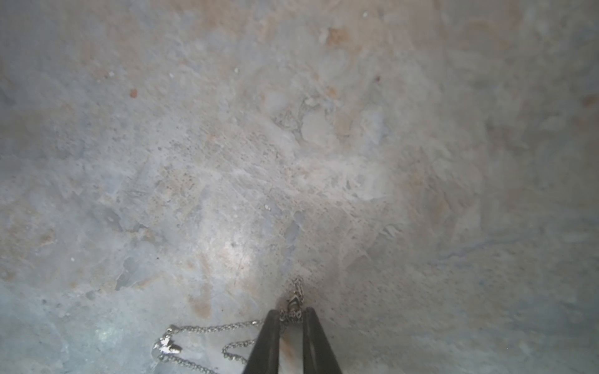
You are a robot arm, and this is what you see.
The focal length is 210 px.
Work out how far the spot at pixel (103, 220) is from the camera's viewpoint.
Looking through the camera, the spot at pixel (103, 220) is about 10.4 cm away.
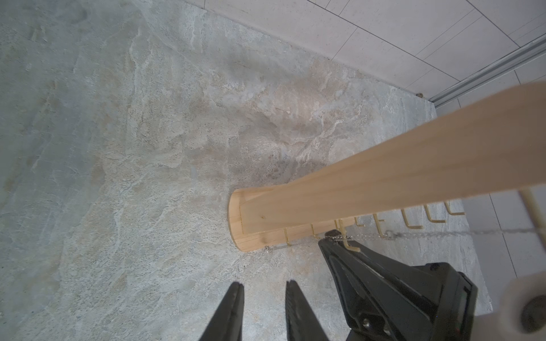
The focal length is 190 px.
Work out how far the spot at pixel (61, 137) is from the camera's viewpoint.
Looking through the camera, the spot at pixel (61, 137) is about 22.3 cm away.
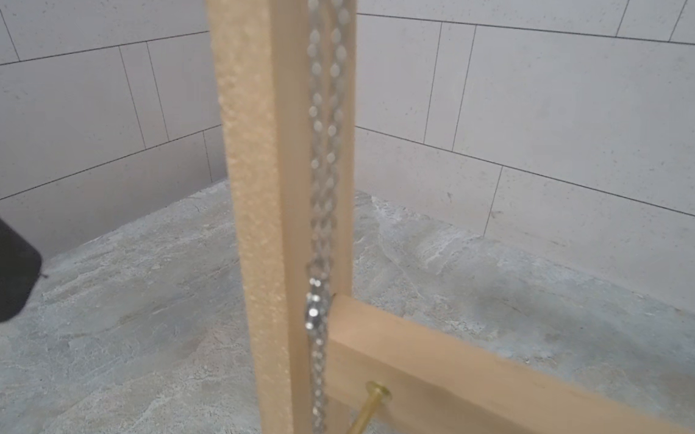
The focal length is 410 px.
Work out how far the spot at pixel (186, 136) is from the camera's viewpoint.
Looking through the camera, the spot at pixel (186, 136) is about 62.8 cm away.
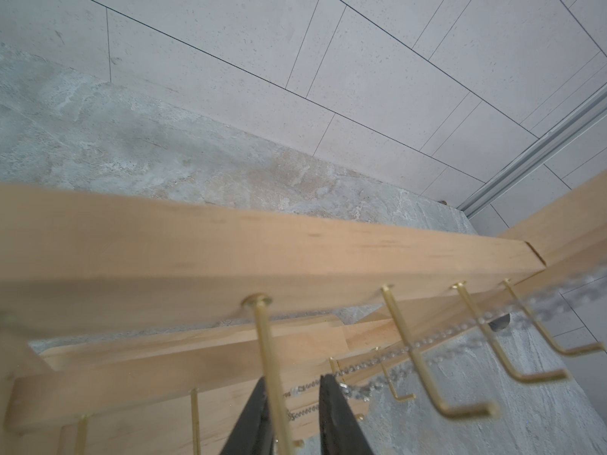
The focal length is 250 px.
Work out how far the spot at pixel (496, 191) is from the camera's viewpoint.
Looking through the camera, the spot at pixel (496, 191) is about 61.9 cm away.
